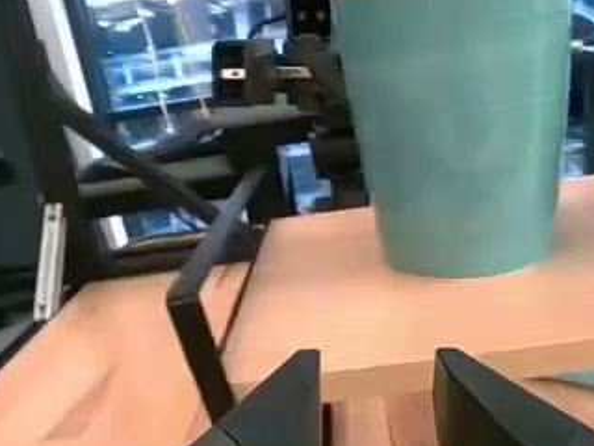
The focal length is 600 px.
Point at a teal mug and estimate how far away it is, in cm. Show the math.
Position in the image: (451, 112)
Edge pixels: (351, 112), (567, 112)
Apparent size = 567 − 351 = 216 px
True size ≈ 8.4 cm
Distance from the camera = focal length × true size ÷ apparent size = 600 × 8.4 ÷ 216 = 23.3 cm
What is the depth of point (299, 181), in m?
1.103
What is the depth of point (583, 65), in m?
2.541
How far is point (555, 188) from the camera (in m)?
0.252
